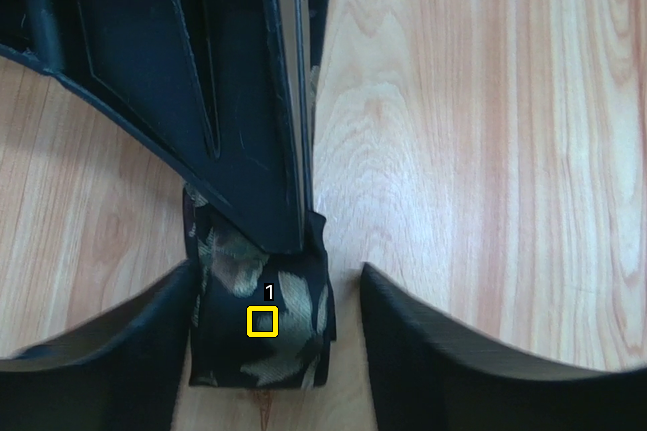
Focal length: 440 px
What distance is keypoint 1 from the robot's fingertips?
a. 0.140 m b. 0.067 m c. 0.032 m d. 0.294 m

c

